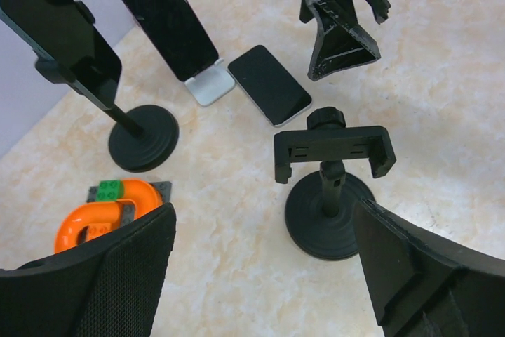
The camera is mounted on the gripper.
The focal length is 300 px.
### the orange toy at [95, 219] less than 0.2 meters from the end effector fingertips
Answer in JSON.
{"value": false}

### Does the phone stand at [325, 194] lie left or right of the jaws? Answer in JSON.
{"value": "right"}

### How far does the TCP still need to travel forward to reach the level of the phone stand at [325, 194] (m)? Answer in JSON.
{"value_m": 0.088}

